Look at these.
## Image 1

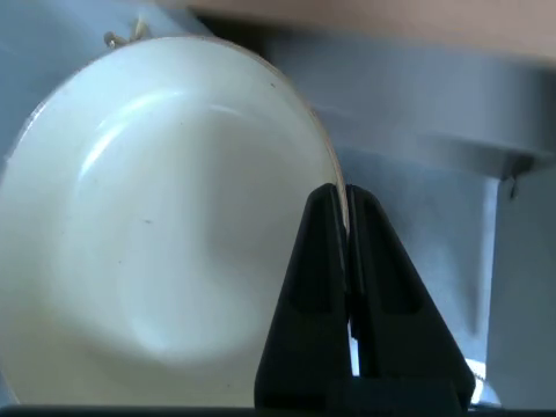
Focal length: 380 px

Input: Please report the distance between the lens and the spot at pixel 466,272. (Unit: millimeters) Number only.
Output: 841
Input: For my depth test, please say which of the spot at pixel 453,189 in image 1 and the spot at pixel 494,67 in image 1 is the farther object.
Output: spot at pixel 453,189 in image 1
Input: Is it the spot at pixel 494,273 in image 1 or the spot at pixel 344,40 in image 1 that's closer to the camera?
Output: spot at pixel 344,40 in image 1
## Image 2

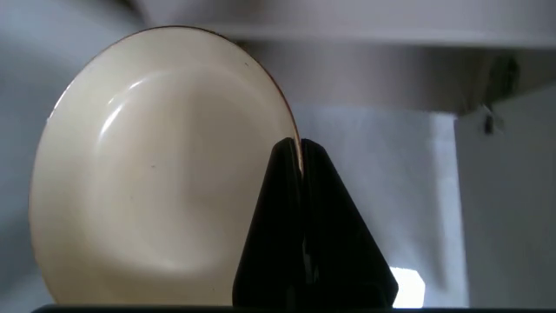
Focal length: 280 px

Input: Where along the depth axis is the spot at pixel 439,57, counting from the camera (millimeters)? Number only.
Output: 494
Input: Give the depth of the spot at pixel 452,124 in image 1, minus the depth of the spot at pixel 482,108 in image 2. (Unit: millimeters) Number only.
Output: 76
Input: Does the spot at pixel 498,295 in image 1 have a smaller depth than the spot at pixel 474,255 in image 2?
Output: no
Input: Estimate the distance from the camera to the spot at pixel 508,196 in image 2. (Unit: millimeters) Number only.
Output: 356
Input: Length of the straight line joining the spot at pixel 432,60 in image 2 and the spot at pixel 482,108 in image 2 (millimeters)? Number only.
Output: 138
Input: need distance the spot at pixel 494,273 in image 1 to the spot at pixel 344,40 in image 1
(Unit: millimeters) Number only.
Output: 521
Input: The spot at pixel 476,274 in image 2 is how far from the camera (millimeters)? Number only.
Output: 448
